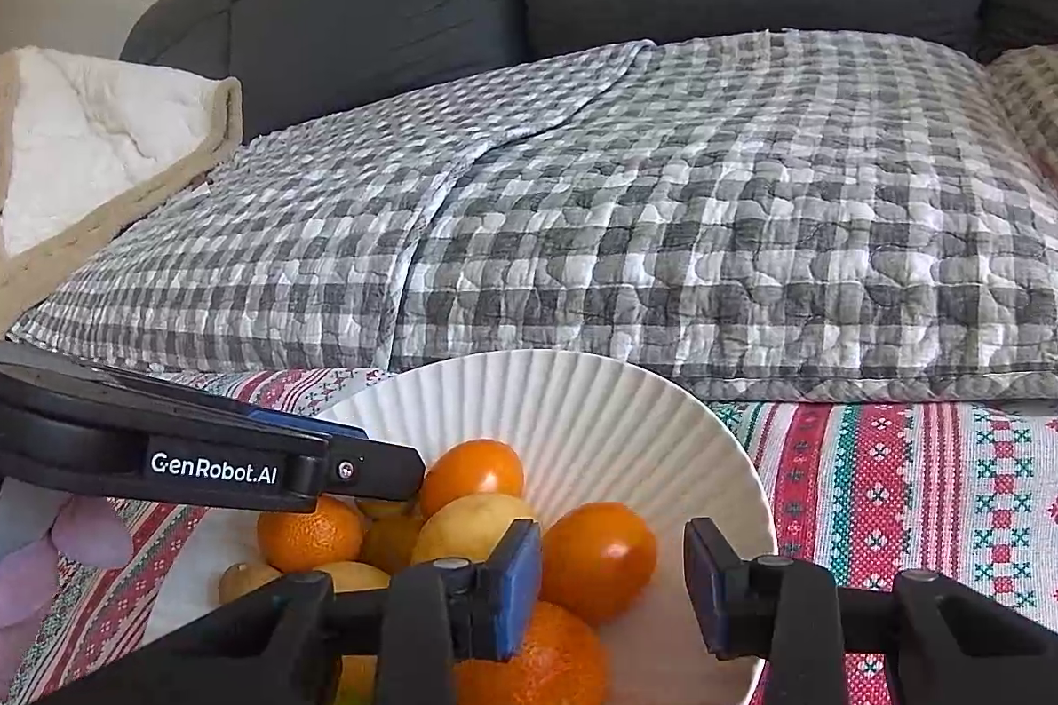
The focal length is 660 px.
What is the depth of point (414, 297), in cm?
33.4
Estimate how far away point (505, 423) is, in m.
0.243
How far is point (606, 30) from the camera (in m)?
0.692
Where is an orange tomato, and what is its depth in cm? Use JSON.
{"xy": [482, 464], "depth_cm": 21.2}
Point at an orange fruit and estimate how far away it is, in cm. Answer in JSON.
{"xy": [325, 536], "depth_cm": 19.6}
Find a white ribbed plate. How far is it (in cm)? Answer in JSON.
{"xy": [596, 428], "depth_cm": 22.5}
